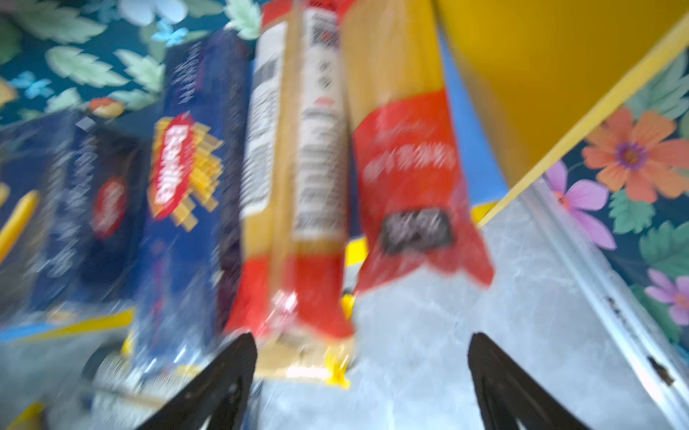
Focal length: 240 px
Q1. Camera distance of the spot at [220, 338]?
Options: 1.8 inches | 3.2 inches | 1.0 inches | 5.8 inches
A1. 5.8 inches

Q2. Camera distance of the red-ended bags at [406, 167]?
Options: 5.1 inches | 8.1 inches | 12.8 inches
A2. 5.1 inches

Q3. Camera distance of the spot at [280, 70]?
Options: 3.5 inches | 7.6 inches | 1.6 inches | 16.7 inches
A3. 7.6 inches

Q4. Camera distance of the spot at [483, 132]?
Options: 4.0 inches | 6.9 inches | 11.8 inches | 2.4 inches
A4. 6.9 inches

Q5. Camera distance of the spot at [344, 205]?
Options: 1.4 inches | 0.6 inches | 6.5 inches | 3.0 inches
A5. 6.5 inches

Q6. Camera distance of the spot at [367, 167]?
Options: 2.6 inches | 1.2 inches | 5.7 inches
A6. 5.7 inches

